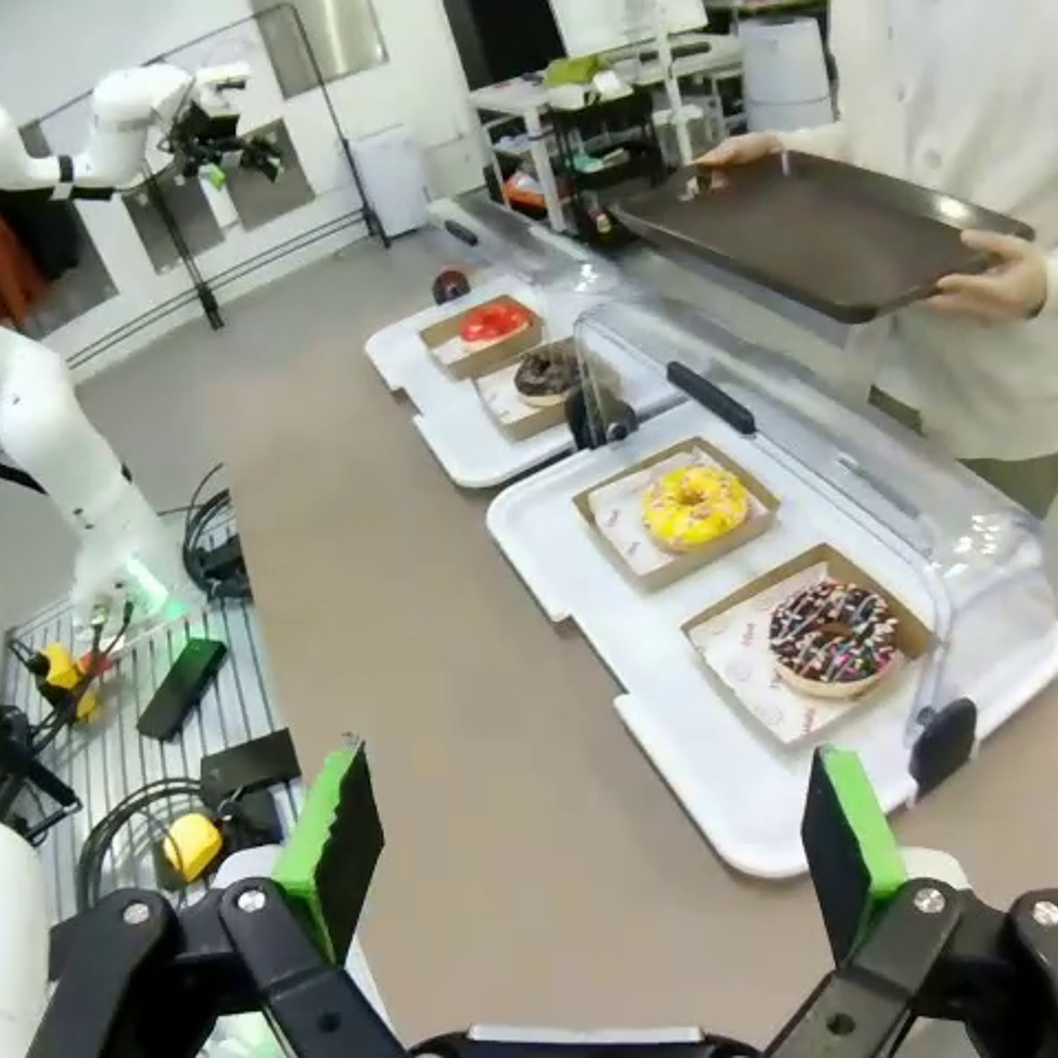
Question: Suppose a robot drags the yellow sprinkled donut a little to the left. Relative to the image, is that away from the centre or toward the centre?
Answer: toward the centre

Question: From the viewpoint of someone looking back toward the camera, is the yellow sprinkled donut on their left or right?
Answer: left

